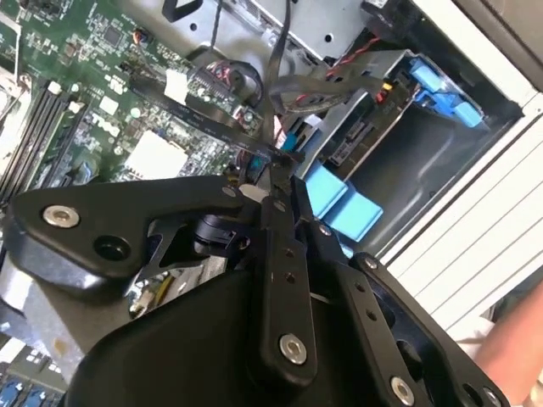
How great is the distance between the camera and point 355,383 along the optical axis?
0.069 metres

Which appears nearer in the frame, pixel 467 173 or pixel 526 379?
pixel 467 173

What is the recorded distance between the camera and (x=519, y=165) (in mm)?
364

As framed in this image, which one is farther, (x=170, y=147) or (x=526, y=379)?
(x=526, y=379)

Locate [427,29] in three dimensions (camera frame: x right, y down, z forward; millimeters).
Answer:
(76, -85, 162)

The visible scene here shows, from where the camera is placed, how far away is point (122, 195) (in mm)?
84

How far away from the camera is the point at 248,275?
8.9 centimetres

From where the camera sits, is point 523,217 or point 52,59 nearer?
point 52,59

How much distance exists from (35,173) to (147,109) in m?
0.116

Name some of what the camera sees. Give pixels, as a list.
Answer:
- thin dark wire [276, 102]

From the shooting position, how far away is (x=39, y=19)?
27.3cm

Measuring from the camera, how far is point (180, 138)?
0.315 m

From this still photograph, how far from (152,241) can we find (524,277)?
49.9 cm

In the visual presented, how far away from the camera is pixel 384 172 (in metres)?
0.259

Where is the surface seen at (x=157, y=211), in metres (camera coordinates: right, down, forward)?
(-0.029, 0.002, 0.086)

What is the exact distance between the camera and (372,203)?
0.654 feet

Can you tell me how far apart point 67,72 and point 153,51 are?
0.079 meters

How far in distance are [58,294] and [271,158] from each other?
10.6cm
